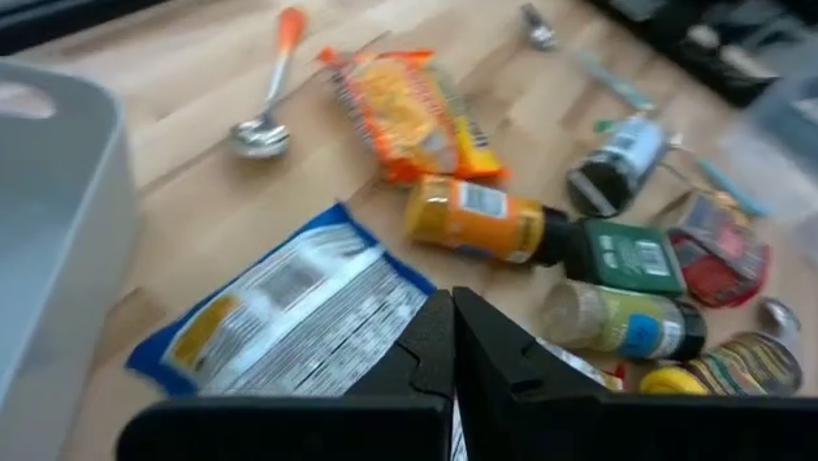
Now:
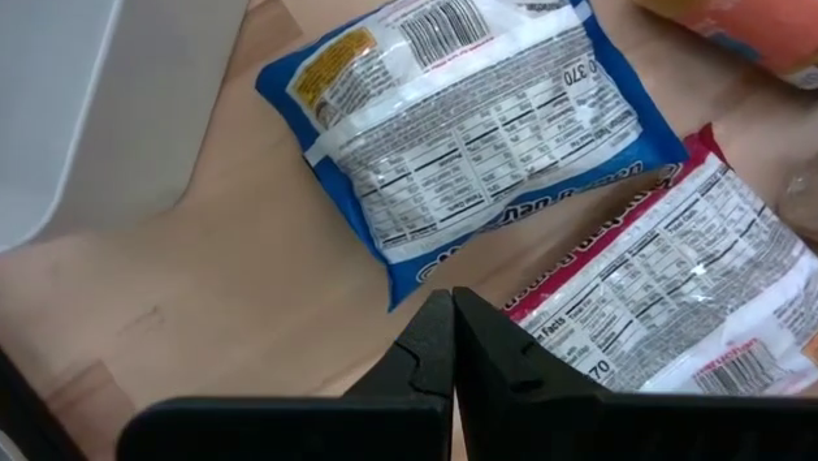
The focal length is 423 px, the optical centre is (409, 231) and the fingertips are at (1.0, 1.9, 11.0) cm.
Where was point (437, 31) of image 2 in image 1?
[287, 283]
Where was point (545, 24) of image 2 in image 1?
[358, 262]
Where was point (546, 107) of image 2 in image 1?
[377, 313]
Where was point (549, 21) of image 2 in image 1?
[360, 259]
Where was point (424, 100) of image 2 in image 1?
[290, 332]
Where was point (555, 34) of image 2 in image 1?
[367, 266]
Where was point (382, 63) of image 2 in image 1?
[251, 314]
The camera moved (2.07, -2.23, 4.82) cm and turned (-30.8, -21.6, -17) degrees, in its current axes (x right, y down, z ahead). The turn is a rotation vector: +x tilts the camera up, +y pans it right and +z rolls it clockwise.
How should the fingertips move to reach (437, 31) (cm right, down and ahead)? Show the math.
In image 1: (287, 283)
Lens distortion: small
Corrected for the turn = (287, 283) rotated by (30.8, 21.6, 17) degrees = (474, 31)
Shift in x = 474 - 437 = 37 px
Pixels from centre = 474 - 409 = 65 px
Depth = (focal length * move right - pixels from centre * move ahead) / shift = (423 * 2.07 - 65 * 4.82) / 37 = (875.61 - 313.3) / 37 = 562.31 / 37 = 15.2 cm
Right of the camera = (x - centre x) * depth / focal length = (437 - 409) * 15.2 / 423 = 1.0 cm
Down from the camera = (y - centre y) * depth / focal length = (31 - 231) * 15.2 / 423 = -7.2 cm
From the fingertips = (right, down, depth) - fingertips = (1.0, -7.2, 15.2) - (1.0, 1.9, 11.0) = (0.0, -9.1, 4.2) cm
Between the fingers? no
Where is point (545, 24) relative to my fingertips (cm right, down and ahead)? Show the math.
In image 1: (358, 262)
Lens distortion: small, but the parallax is too slight for a reliable depth
Depth ≈ 16.6 cm
Right of the camera = (x - centre x) * depth / focal length = (545 - 409) * 16.6 / 423 = 5.3 cm
Down from the camera = (y - centre y) * depth / focal length = (24 - 231) * 16.6 / 423 = -8.1 cm
From the fingertips = (right, down, depth) - fingertips = (5.3, -8.1, 16.6) - (1.0, 1.9, 11.0) = (4.3, -10.0, 5.6) cm
Between the fingers? no
